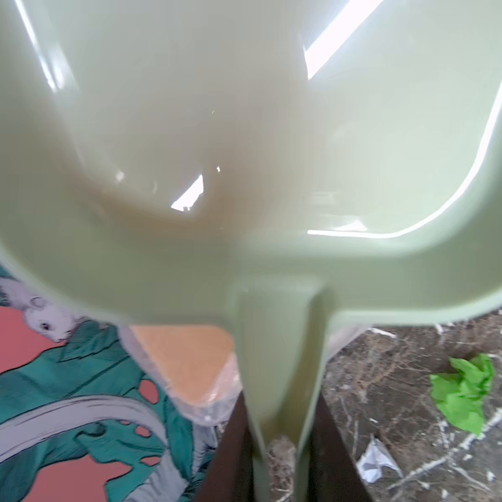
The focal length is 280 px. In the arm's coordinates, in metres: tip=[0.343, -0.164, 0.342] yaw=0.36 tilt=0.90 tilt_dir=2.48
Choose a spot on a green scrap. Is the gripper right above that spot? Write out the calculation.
Green scrap: at (460, 391)
Spot straight below the gripper: (418, 344)
Error right in the image ≈ 0.041 m
Error up in the image ≈ -0.042 m
Image right, in the arm's axes = (cos(yaw), sin(yaw)) = (cos(0.36), sin(0.36)) = (0.936, 0.352)
Image up, in the arm's axes = (-sin(yaw), cos(yaw)) = (-0.352, 0.936)
Move = error right × image right + error up × image up = 0.041 × (0.936, 0.352) + (-0.042) × (-0.352, 0.936) = (0.053, -0.025) m
Target = tip + move = (0.343, -0.164) + (0.053, -0.025) = (0.396, -0.189) m
Distance to move = √(0.053² + (-0.025)²) = 0.059 m
Lined up (within 0.02 m)? 0.059 ≥ 0.02, so no
